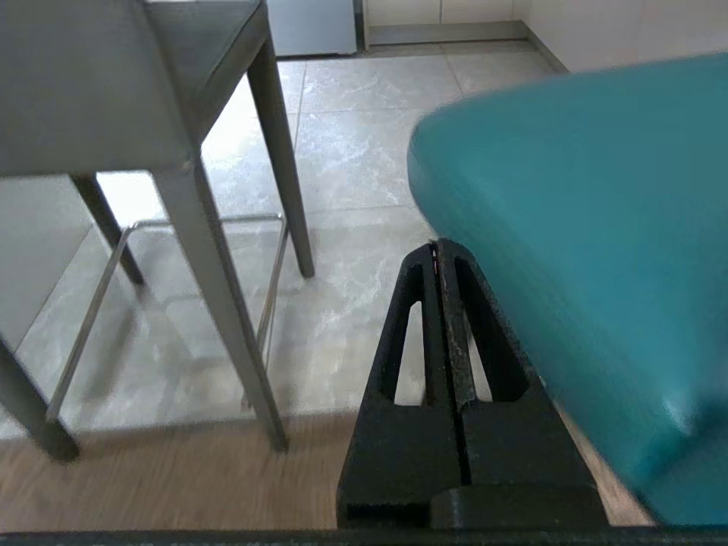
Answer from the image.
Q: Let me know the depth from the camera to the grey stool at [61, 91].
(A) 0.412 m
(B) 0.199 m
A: (A)
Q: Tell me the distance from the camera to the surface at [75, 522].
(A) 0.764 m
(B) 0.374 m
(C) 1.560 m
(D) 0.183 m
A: (A)
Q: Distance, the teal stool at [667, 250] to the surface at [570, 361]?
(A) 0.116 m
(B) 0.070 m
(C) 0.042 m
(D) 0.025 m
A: (B)
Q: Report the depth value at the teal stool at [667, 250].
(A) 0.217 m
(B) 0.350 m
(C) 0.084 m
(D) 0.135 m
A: (A)
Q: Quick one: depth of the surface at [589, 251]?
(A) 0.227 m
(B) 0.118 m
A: (A)
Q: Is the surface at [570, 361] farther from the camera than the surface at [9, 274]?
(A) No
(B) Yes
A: (A)
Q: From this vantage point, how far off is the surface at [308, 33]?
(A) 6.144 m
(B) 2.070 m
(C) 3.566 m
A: (B)
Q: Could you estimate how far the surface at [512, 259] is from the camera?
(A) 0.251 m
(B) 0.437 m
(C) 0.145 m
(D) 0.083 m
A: (A)
